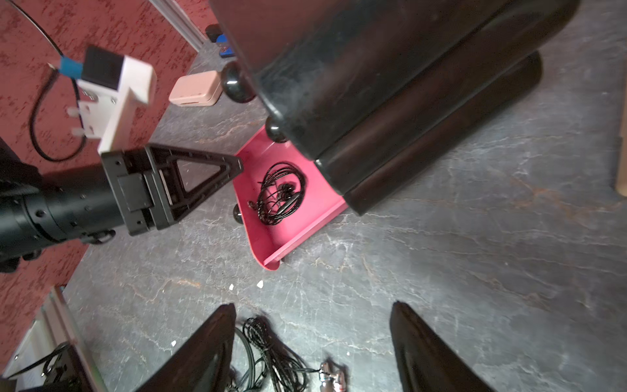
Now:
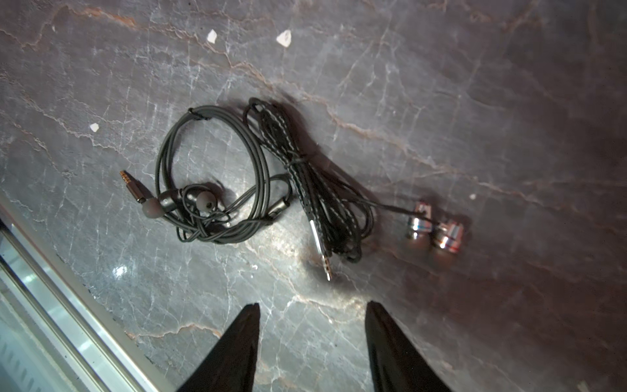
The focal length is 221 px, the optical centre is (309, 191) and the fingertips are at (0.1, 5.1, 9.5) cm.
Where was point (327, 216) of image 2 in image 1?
[280, 380]
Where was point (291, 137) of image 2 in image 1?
[263, 336]
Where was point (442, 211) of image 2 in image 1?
[335, 365]
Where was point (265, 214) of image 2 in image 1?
[253, 385]
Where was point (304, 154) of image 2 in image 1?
[269, 345]
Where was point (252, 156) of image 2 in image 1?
[247, 351]
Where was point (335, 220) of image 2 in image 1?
[285, 383]
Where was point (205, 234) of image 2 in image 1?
out of view
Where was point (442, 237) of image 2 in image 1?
[334, 383]
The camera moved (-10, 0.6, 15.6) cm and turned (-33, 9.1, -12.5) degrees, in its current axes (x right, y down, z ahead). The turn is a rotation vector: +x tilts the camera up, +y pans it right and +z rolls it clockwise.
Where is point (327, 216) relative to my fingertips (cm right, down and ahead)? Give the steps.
Same point in image 1: (280, 380)
Lens distortion: small
Corrected for the turn = (280, 380) rotated by (33, -9.1, 12.5) degrees = (233, 213)
Shift in x = 233 - 327 = -94 px
Pixels from centre = 233 - 309 = -76 px
Depth = (focal length * move right - pixels from centre * move ahead) / shift = (221 * (-10) - (-76) * 15.6) / (-94) = (-2210 - (-1185.6)) / (-94) = -1024.4 / (-94) = 10.9 cm
Right of the camera = (x - centre x) * depth / focal length = (327 - 309) * 10.9 / 221 = 0.9 cm
Down from the camera = (y - centre y) * depth / focal length = (216 - 191) * 10.9 / 221 = 1.2 cm
From the fingertips = (right, down, depth) - fingertips = (0.9, 1.2, 10.9) - (0.1, 5.1, 9.5) = (0.8, -3.9, 1.4) cm
Would closing now pinch that exact spot? no
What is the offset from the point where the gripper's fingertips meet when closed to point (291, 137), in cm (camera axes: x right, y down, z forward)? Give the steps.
Same point in image 1: (263, 336)
Lens distortion: small
Corrected for the turn = (263, 336) rotated by (33, -9.1, 12.5) degrees = (220, 181)
Shift in x = 220 - 291 = -71 px
Pixels from centre = 220 - 309 = -89 px
Depth = (focal length * move right - pixels from centre * move ahead) / shift = (221 * (-10) - (-89) * 15.6) / (-71) = (-2210 - (-1388.4)) / (-71) = -821.6 / (-71) = 11.6 cm
Right of the camera ≈ -0.9 cm
Down from the camera ≈ -2.6 cm
From the fingertips = (right, down, depth) - fingertips = (-0.9, -2.6, 11.6) - (0.1, 5.1, 9.5) = (-1.0, -7.7, 2.1) cm
Would closing now pinch that exact spot? no
